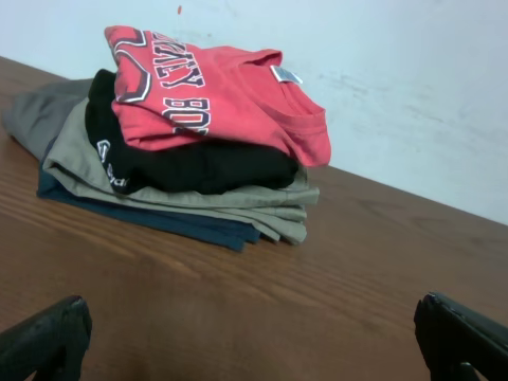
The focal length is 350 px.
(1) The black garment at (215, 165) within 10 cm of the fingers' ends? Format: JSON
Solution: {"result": false}
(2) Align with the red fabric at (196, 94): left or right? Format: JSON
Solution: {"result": "left"}
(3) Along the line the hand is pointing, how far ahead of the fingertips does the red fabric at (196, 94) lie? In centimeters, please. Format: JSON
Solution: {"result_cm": 27.9}
